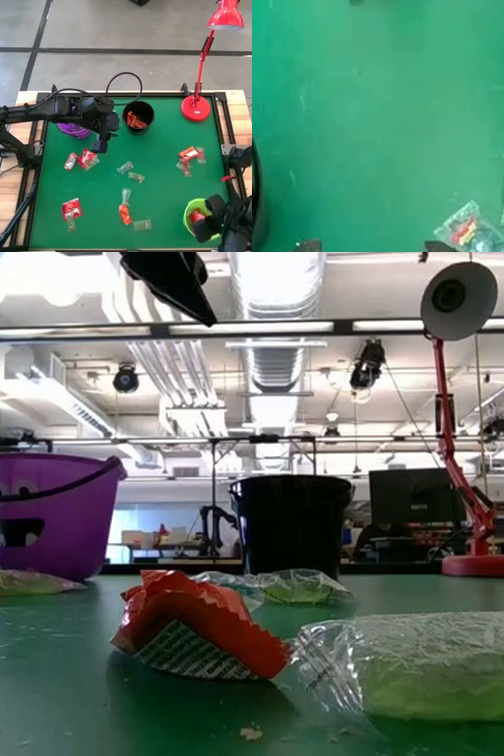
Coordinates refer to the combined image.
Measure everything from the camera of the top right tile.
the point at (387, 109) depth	39.5 centimetres
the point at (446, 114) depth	38.9 centimetres
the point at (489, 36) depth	41.3 centimetres
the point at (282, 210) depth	36.8 centimetres
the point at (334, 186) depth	37.3 centimetres
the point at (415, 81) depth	40.2 centimetres
